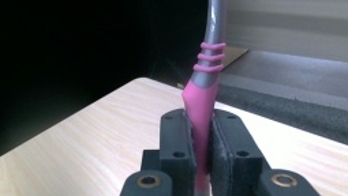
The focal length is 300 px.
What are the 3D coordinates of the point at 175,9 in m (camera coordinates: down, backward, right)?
(-0.399, -1.356, 0.005)

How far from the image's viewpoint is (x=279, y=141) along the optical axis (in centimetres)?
41.6

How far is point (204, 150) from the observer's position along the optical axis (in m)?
0.098

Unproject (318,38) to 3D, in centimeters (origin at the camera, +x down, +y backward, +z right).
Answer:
(-26.9, -137.0, 65.7)

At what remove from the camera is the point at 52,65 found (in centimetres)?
104.4

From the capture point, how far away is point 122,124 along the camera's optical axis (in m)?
0.539

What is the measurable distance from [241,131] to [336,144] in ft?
1.177

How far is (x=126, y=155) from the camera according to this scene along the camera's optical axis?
0.459 m

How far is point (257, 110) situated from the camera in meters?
1.574

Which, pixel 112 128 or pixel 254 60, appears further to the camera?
pixel 254 60

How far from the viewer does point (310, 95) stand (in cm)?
158.6

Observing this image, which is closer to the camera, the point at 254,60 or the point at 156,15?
the point at 156,15

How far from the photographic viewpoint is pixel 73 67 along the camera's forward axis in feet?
3.619

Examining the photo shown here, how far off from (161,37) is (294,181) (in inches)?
54.95

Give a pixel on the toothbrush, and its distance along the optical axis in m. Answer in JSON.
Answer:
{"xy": [205, 90], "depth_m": 0.096}

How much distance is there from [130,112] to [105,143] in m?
0.093

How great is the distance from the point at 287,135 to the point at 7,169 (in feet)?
1.503

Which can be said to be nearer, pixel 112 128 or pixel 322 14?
pixel 112 128
